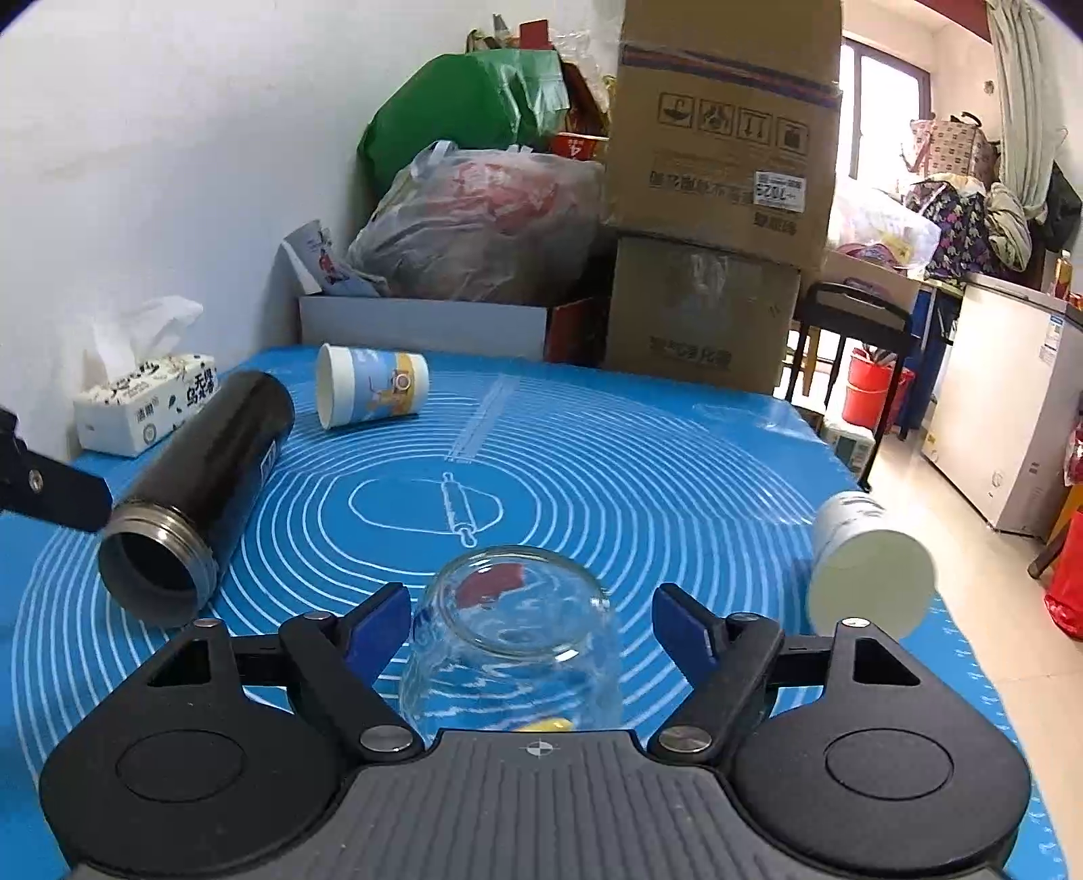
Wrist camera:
**Question:** What's the grasp width for the white paper cup @ (359, 383)?
**Answer:** 5.8 cm

**Question:** For this image, determine the depth of the white paper cup @ (359, 383).
**Answer:** 37.5 cm

**Question:** Depth estimate for the tissue box @ (126, 417), please.
**Answer:** 30.5 cm

